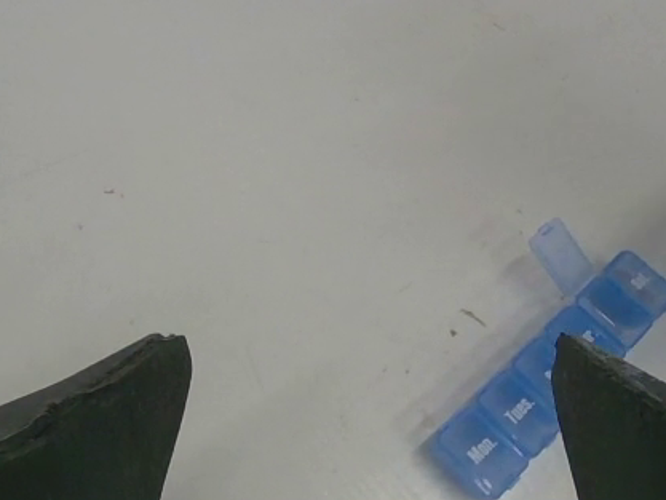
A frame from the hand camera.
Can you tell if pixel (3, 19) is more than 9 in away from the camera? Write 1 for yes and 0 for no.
1
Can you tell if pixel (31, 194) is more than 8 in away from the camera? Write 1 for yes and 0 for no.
1
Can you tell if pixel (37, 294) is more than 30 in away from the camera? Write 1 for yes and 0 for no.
0
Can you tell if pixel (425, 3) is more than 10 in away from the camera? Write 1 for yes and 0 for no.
1
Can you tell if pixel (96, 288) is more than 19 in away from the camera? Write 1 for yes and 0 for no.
0
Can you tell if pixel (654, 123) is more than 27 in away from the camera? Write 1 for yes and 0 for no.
0
